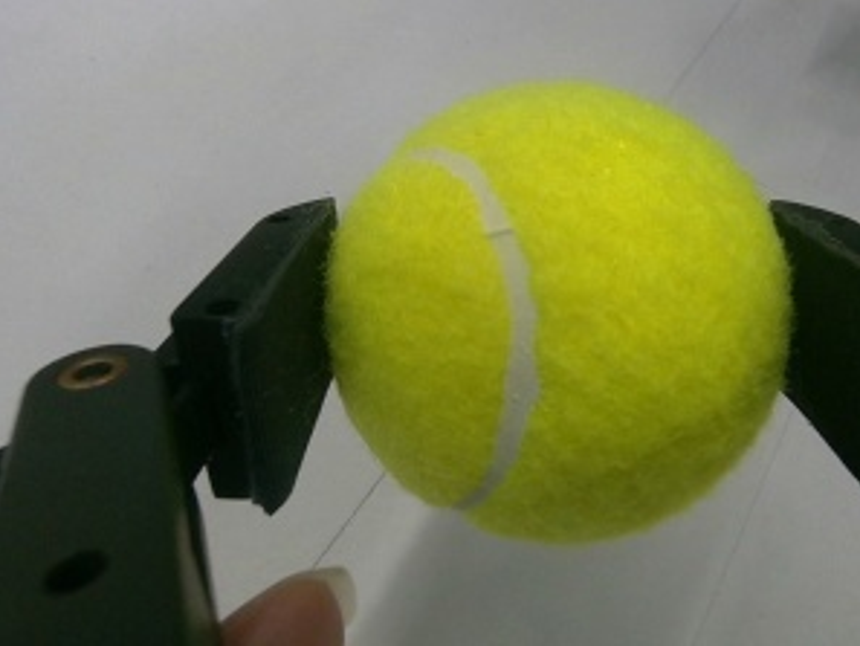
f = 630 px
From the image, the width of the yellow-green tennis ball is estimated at 7 cm.
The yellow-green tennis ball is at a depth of 8 cm.
